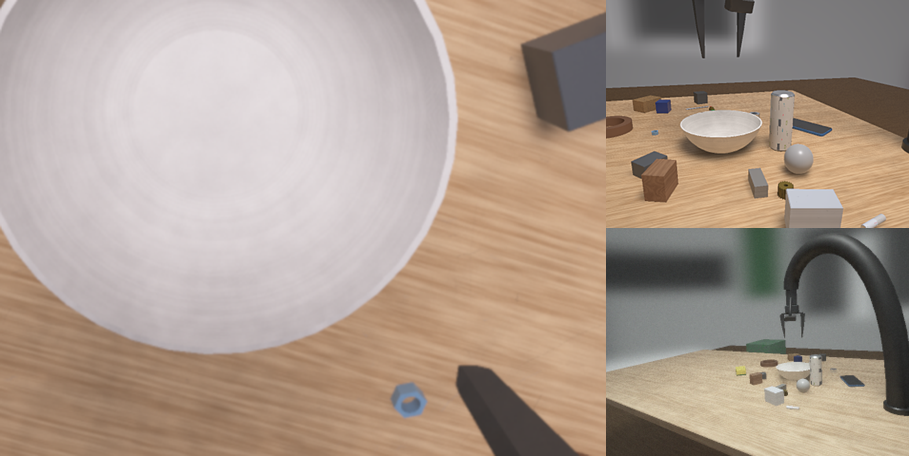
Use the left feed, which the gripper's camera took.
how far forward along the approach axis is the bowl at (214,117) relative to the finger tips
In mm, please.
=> ~203 millimetres
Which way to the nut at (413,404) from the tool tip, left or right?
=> right
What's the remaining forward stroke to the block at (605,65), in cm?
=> ~17.7 centimetres
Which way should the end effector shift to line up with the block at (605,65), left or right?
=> right
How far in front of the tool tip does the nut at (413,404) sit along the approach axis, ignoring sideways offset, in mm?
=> ~208 millimetres
